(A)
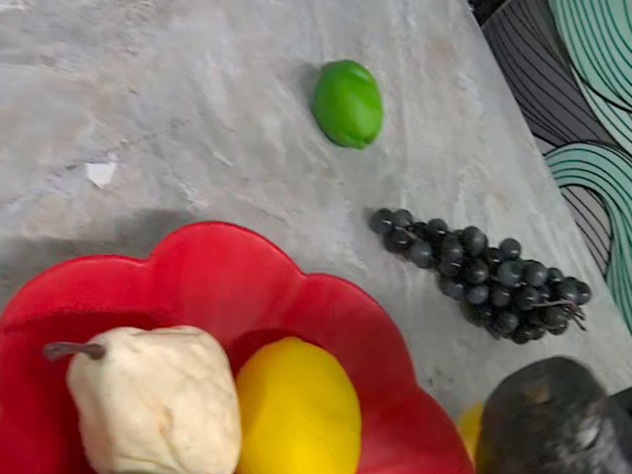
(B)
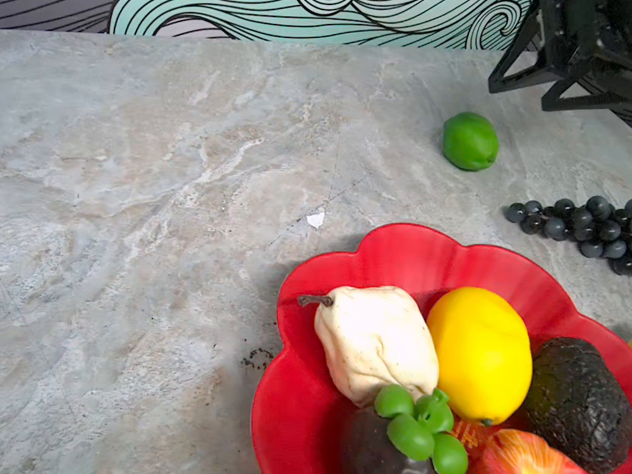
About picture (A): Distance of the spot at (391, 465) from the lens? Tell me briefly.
30.4 cm or so.
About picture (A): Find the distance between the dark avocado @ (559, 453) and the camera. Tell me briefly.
15.6 cm or so.
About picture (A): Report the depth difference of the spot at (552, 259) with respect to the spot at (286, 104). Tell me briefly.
Approximately 14.0 cm.
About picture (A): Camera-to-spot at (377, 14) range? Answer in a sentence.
I'd estimate 61.7 cm.
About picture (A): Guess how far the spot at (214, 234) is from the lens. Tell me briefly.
27.7 cm.
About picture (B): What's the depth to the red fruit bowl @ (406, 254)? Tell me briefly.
Depth: 31.3 cm.
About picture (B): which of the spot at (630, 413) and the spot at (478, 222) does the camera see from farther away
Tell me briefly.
Probably the spot at (478, 222).
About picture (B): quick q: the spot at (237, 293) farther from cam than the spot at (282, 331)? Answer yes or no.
yes
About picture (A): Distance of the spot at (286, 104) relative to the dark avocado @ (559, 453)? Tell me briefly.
Around 34.3 cm, point to point.
